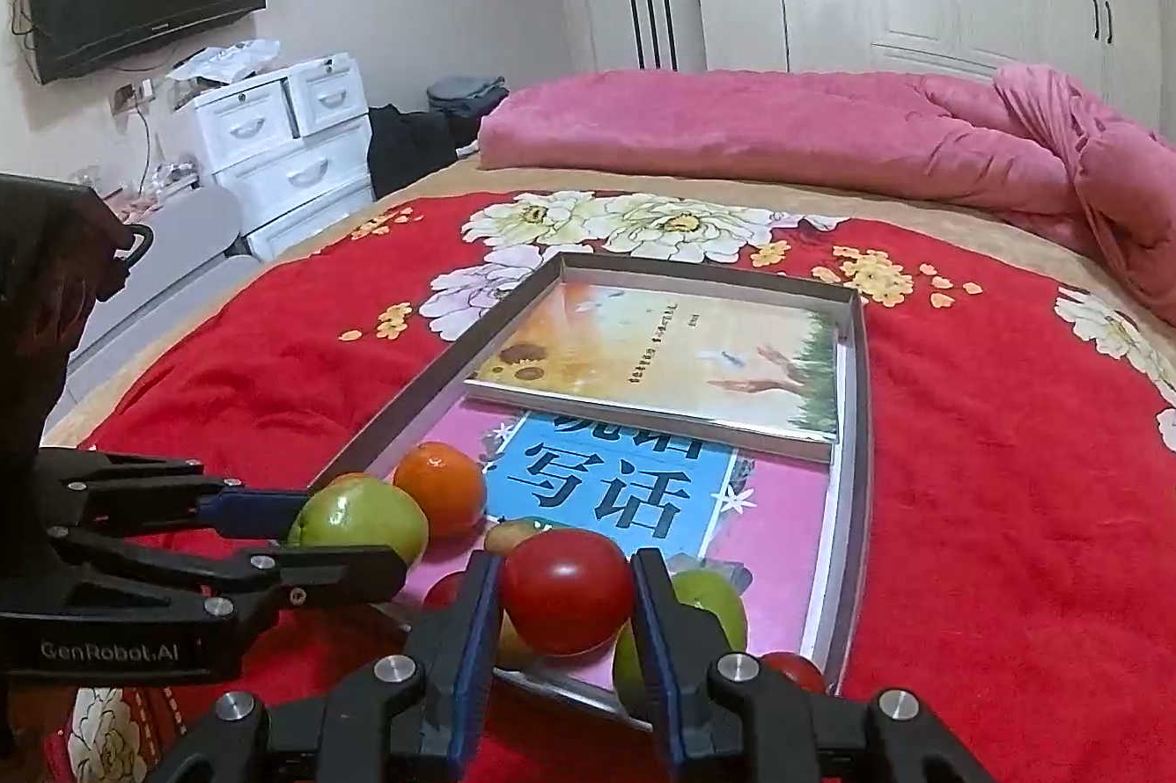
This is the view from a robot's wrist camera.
**Question:** Determine the physical width of the red tomato @ <567, 581>. (in metres) Number only.
**Answer:** 0.026

**Question:** Which is nearest the camera out of the pink quilt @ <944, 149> and the green fruit @ <356, 510>?
**Answer:** green fruit

